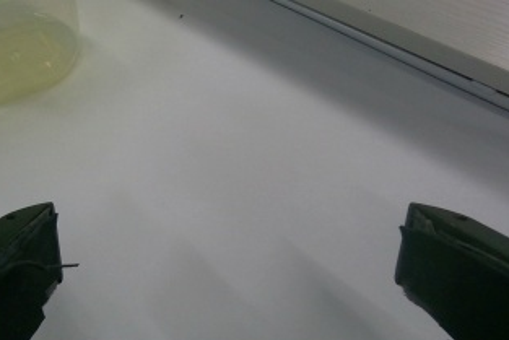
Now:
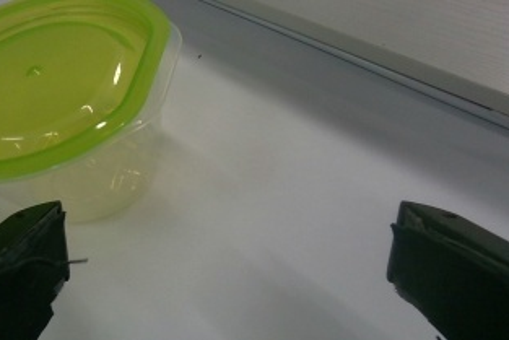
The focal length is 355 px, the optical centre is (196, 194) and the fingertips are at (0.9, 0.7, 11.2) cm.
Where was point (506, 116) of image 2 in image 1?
[487, 87]
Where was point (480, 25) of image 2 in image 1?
out of view
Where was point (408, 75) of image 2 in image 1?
[381, 38]
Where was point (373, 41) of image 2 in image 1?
[355, 5]
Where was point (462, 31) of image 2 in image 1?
[447, 1]
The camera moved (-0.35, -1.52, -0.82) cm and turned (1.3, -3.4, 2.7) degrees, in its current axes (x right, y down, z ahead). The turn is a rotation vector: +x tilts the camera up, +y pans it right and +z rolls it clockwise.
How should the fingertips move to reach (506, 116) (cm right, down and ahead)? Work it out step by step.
Same point in image 1: (487, 87)
Lens distortion: small
Without the rotation = (487, 87) rotated by (-1.3, 3.4, -2.7) degrees = (516, 76)
Parallax in y = 76 - 116 = -40 px
Pixels from centre = 76 - 194 = -118 px
Depth = (focal length * move down - pixels from centre * move ahead) / parallax = (355 * (-1.52) - (-118) * (-0.82)) / (-40) = (-539.6 - 96.76) / (-40) = -636.36 / (-40) = 15.9 cm
Right of the camera ≈ 14.1 cm
Down from the camera ≈ -3.6 cm
Offset = (right, down, depth) - fingertips = (14.1, -3.6, 15.9) - (0.9, 0.7, 11.2) = (13.2, -4.3, 4.7) cm
Would closing now pinch that exact spot? no
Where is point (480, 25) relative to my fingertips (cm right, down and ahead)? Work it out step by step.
Same point in image 1: out of view, so can't triangulate
Estimated depth ≈ 17.4 cm
Right of the camera ≈ 14.1 cm
Down from the camera ≈ -8.4 cm
Offset = (right, down, depth) - fingertips = (14.1, -8.4, 17.4) - (0.9, 0.7, 11.2) = (13.2, -9.1, 6.2) cm
Would closing now pinch that exact spot? no
